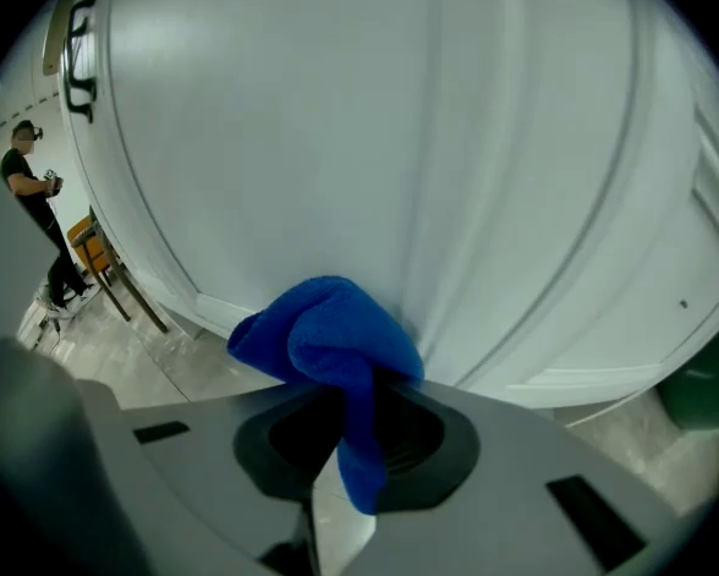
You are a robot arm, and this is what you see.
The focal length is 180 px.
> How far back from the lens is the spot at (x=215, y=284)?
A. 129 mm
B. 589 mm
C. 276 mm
A
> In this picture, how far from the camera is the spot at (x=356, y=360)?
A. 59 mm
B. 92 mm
B
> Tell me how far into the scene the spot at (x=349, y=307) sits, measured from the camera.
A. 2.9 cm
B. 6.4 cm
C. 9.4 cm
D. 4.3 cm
C
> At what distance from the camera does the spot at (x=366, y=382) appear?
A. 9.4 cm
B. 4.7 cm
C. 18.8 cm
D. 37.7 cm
A
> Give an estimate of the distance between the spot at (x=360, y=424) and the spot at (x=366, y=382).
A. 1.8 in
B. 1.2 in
B
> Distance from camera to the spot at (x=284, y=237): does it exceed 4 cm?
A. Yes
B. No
A
